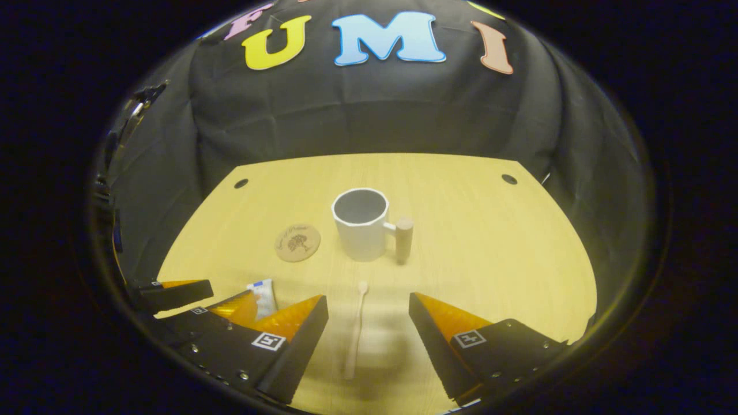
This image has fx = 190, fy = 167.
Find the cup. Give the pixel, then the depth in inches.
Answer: 361,225, 8.6 inches
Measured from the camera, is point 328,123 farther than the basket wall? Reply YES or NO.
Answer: not visible
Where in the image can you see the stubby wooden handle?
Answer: 403,239
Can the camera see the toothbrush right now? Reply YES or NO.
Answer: YES
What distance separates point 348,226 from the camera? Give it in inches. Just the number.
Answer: 8.8
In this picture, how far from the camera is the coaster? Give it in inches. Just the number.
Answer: 12.6
